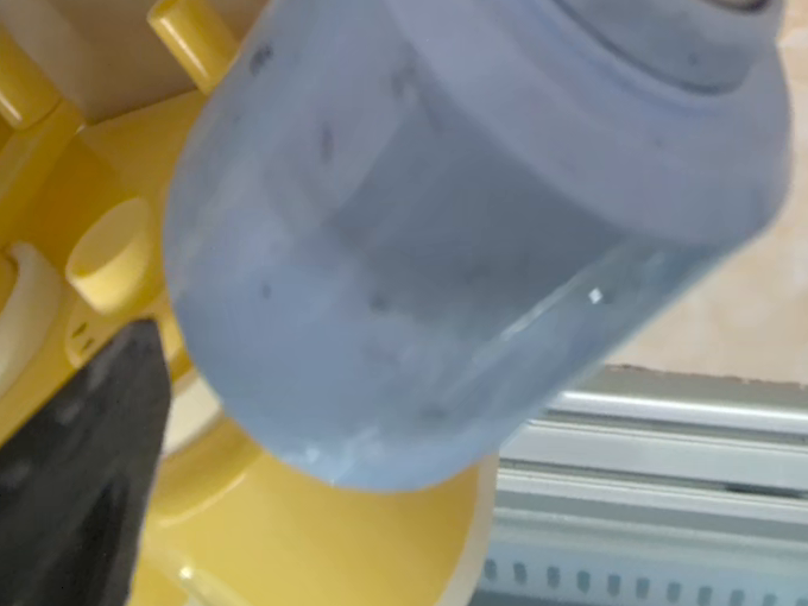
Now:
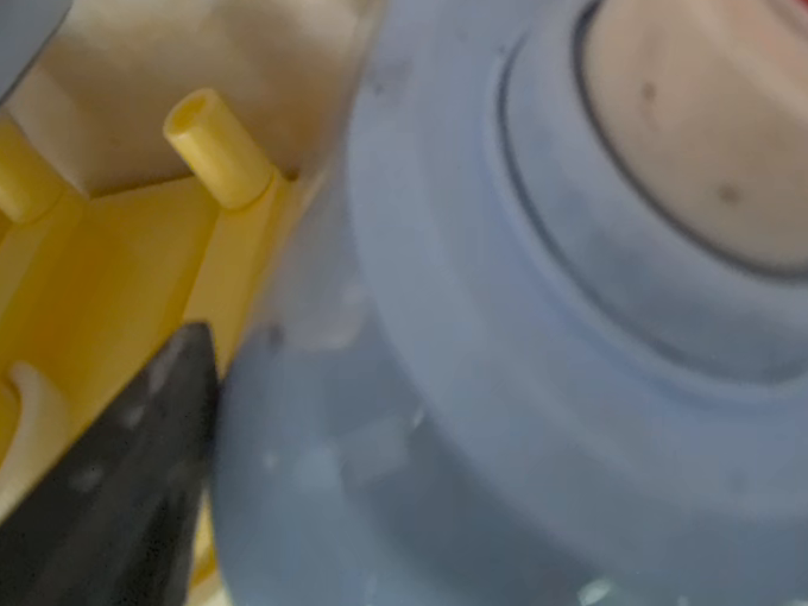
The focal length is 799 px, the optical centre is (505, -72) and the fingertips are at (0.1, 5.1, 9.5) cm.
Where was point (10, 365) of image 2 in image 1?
[9, 243]
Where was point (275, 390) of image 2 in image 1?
[254, 108]
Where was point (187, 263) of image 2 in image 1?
[171, 158]
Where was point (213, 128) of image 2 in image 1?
[191, 14]
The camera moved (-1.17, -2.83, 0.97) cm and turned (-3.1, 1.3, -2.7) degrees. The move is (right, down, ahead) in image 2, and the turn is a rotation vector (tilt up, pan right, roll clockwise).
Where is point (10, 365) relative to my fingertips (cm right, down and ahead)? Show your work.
In image 1: (9, 243)
Lens distortion: small
Corrected for the turn = (9, 243) rotated by (3.1, -1.3, 2.7) degrees = (-20, 174)
Shift in y = 174 - 365 = -191 px
Pixels from centre = 174 - (-72) = 246 px
Depth = (focal length * move down - pixels from centre * move ahead) / shift = (799 * (-2.83) - 246 * 0.97) / (-191) = (-2261.17 - 238.62) / (-191) = -2499.79 / (-191) = 13.1 cm
Right of the camera: about -8.1 cm
Down from the camera: about 6.7 cm
From the fingertips = (right, down, depth) - fingertips = (-8.1, 6.7, 13.1) - (0.1, 5.1, 9.5) = (-8.2, 1.6, 3.6) cm
Would closing now pinch that exact spot? no
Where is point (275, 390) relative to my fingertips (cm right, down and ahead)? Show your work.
In image 1: (254, 108)
Lens distortion: small
Corrected for the turn = (254, 108) rotated by (3.1, -1.3, 2.7) degrees = (229, 52)
Shift in y = 52 - 390 = -338 px
Pixels from centre = 52 - (-72) = 124 px
Depth = (focal length * move down - pixels from centre * move ahead) / shift = (799 * (-2.83) - 124 * 0.97) / (-338) = (-2261.17 - 120.28) / (-338) = -2381.45 / (-338) = 7.0 cm
Right of the camera: about -2.0 cm
Down from the camera: about 3.8 cm
From the fingertips = (right, down, depth) - fingertips = (-2.0, 3.8, 7.0) - (0.1, 5.1, 9.5) = (-2.1, -1.3, -2.5) cm
Would closing now pinch that exact spot? no
